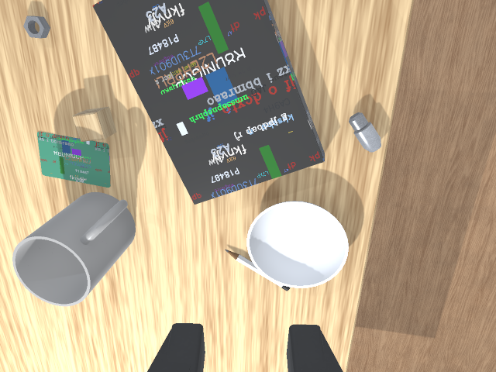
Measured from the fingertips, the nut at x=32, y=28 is forty centimetres away.
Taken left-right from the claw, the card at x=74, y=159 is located twenty centimetres left.
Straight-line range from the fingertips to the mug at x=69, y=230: thirty-two centimetres.
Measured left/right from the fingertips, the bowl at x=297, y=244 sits five centimetres right.
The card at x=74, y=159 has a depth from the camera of forty-four centimetres.
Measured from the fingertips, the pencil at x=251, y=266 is thirty-four centimetres away.
